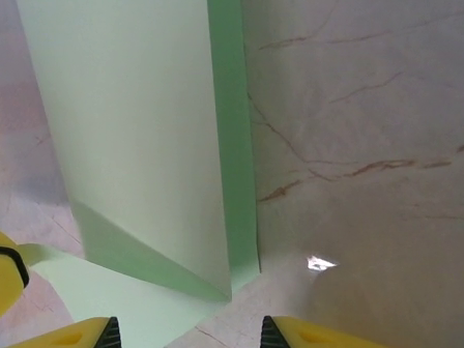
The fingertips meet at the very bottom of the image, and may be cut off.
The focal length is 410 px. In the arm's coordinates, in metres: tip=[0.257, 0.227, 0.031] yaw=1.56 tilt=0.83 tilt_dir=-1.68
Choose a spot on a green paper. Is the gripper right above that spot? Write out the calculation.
Green paper: at (132, 17)
Spot straight below the gripper: (252, 294)
Offset right in the image: about -0.040 m
Offset up in the image: about 0.069 m
Image right, in the arm's axes = (cos(yaw), sin(yaw)) = (cos(1.56), sin(1.56)) = (0.011, 1.000)
Image up, in the arm's axes = (-sin(yaw), cos(yaw)) = (-1.000, 0.011)
Move = offset right * image right + offset up * image up = -0.040 * (0.011, 1.000) + 0.069 * (-1.000, 0.011) = (-0.069, -0.039) m
Goal = tip + move = (0.257, 0.227) + (-0.069, -0.039) = (0.188, 0.188) m
Distance to move = sqrt((-0.069)^2 + (-0.039)^2) = 0.079 m
Lined up (within 0.02 m)? 0.079 >= 0.02, so no
